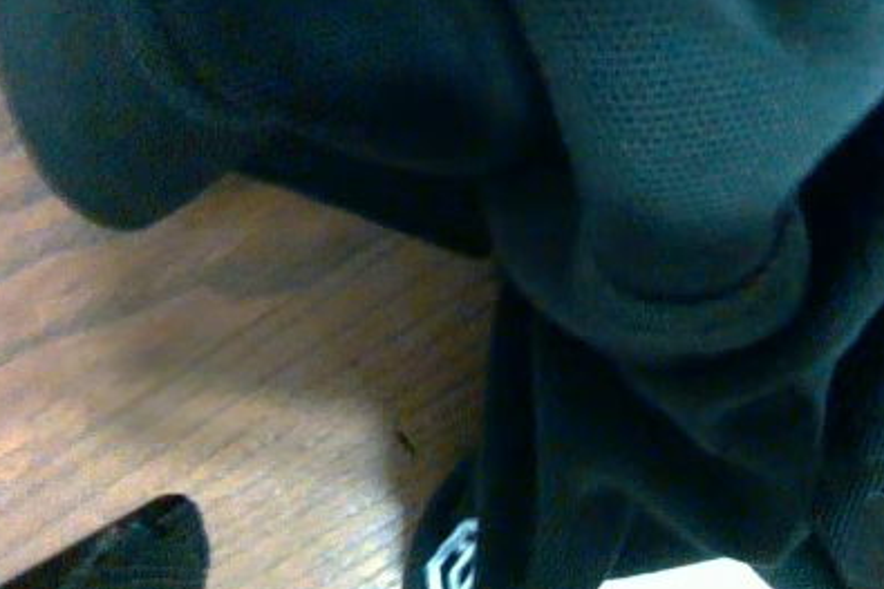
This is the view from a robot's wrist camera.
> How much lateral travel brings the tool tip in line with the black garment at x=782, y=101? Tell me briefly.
About 2.5 cm to the right, I think.
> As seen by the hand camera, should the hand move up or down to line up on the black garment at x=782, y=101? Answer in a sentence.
Move up in the image.
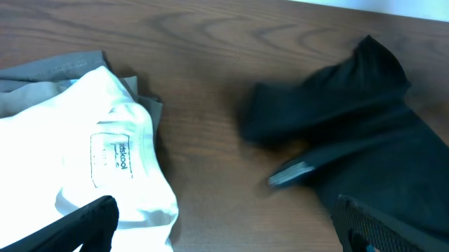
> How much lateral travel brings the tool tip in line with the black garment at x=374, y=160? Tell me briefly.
About 24.7 cm to the right, I think.
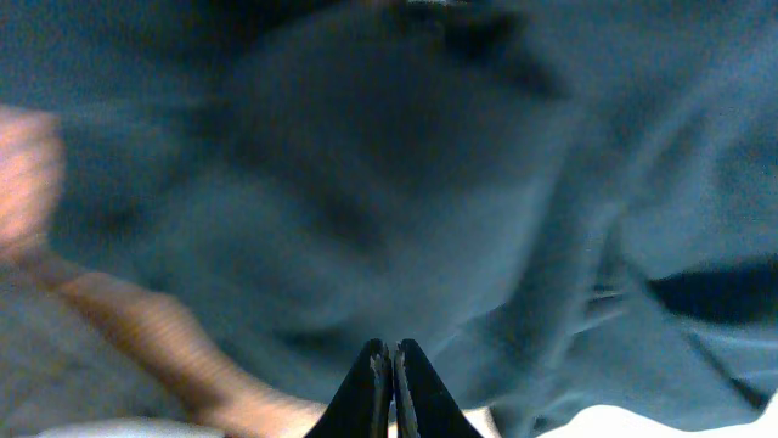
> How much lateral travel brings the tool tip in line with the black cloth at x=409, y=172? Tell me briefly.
About 0.8 cm to the right, I think.
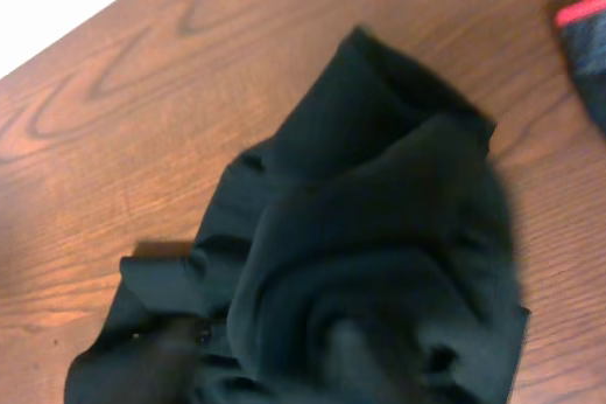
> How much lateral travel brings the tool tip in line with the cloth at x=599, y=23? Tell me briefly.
About 21.2 cm to the right, I think.
